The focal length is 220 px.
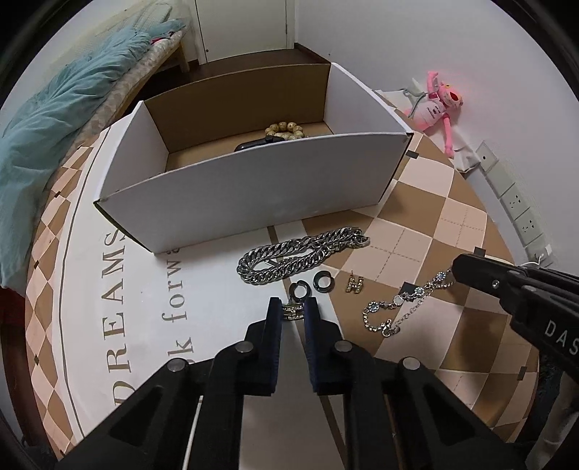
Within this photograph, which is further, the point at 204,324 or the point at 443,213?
the point at 443,213

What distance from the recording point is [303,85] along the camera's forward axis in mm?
168

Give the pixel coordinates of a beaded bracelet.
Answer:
(284, 129)

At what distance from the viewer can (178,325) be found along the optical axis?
12.6 centimetres

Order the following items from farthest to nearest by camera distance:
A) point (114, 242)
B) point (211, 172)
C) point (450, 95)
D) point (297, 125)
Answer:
point (450, 95)
point (297, 125)
point (114, 242)
point (211, 172)

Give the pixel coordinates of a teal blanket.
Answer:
(62,109)

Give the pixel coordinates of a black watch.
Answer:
(259, 144)

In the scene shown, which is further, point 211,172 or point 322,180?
point 322,180

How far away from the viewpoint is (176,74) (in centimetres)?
140.0

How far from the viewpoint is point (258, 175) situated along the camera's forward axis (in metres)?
0.107

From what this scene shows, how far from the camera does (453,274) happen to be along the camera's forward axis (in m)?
0.120

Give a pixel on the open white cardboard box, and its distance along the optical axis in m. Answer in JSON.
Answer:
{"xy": [253, 195], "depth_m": 0.121}

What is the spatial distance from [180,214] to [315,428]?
0.150m

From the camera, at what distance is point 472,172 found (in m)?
0.551

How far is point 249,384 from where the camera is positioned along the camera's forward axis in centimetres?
6.2

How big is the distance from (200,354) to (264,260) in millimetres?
75

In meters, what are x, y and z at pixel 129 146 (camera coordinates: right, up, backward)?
(-0.115, 0.071, -0.116)

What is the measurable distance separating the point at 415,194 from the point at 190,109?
0.709ft

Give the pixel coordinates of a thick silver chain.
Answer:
(300, 253)

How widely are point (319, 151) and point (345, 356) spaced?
0.091m

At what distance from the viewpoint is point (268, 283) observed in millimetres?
139

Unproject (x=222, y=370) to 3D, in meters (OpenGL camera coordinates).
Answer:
(-0.022, -0.040, -0.061)
